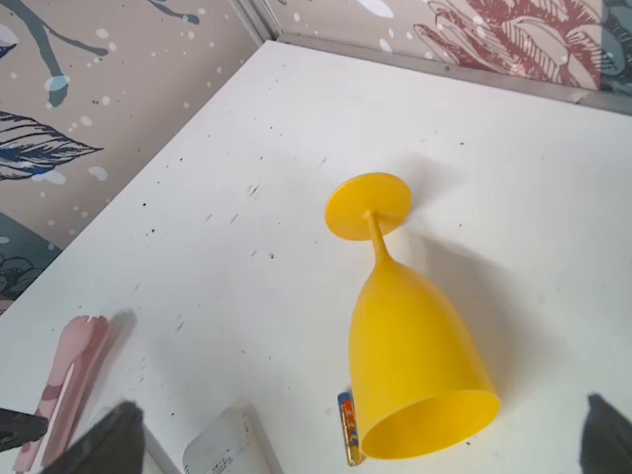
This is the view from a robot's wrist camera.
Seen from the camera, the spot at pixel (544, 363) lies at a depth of 11.1 in.
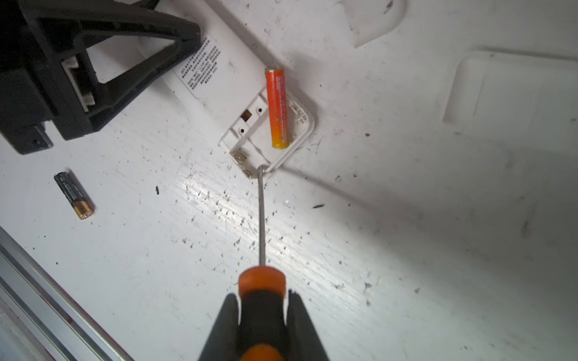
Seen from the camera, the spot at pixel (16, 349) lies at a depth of 9.5 in.
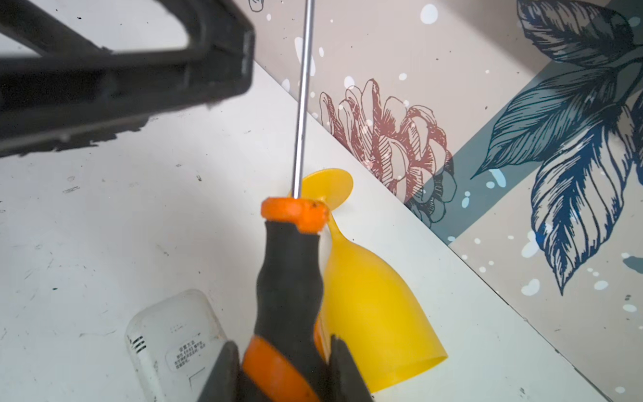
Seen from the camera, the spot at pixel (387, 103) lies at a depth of 20.3 in.
